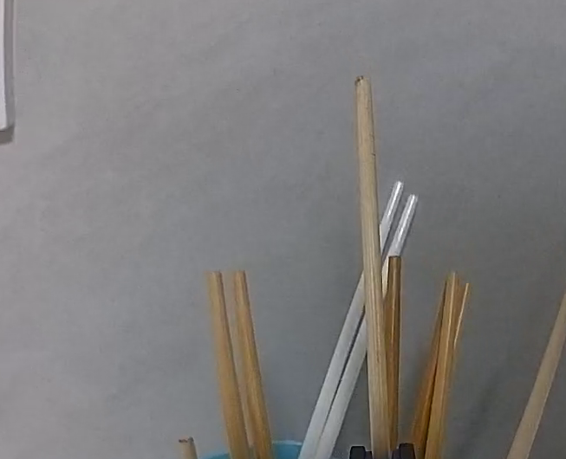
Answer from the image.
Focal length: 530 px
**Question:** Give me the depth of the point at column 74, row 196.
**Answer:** 240 mm.

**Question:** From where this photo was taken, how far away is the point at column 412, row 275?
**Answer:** 238 mm.

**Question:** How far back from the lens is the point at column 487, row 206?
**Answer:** 222 mm.

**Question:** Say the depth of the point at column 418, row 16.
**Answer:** 196 mm.

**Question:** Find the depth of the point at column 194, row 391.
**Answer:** 278 mm.

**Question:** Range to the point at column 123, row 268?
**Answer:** 253 mm.

